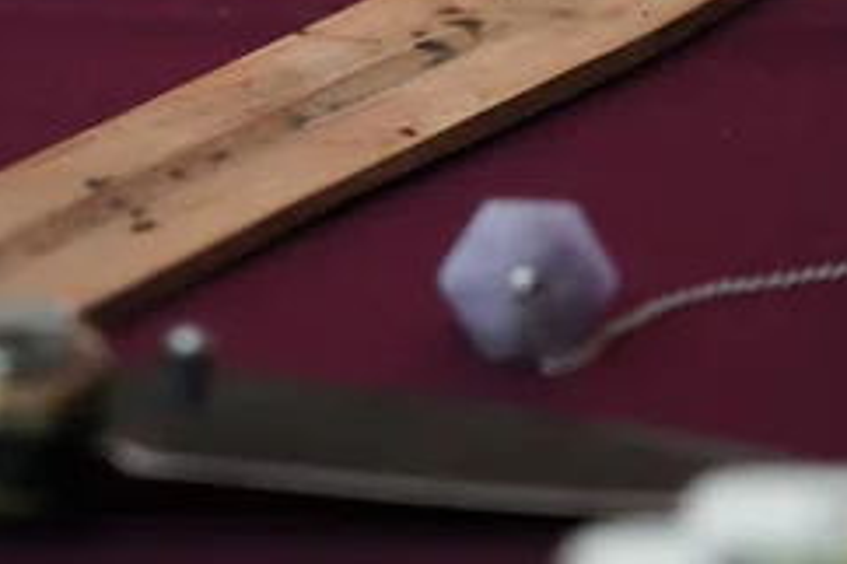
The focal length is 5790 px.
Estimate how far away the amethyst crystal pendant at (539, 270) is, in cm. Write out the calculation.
Edge pixels: (436, 280), (620, 280)
True size: about 2.8 cm
Size in pixels = 620 - 436 = 184 px
Depth = focal length * true size / size in pixels = 5790 * 2.8 / 184 = 88.1 cm
